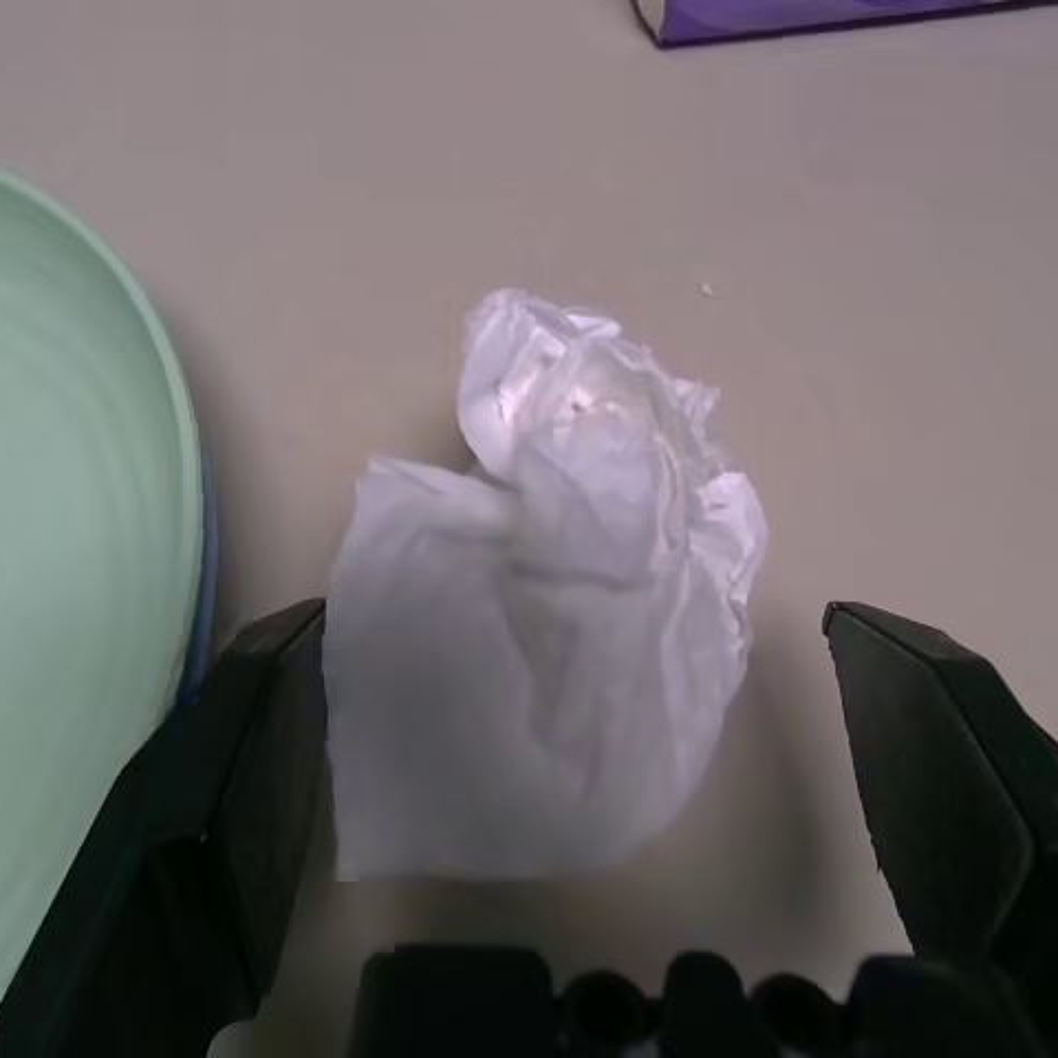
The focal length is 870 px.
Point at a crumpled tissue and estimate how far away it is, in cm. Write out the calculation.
Position in the image: (554, 596)
Edges: (500, 878), (584, 312)
Apparent span = sqrt((584 - 500)**2 + (878 - 312)**2) = 572 px
Actual span ~ 7.6 cm
Distance = focal length * actual span / apparent span = 870 * 7.6 / 572 = 11.6 cm
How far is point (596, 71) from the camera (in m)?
0.22
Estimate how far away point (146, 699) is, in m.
0.14
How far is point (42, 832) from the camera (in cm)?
12.6
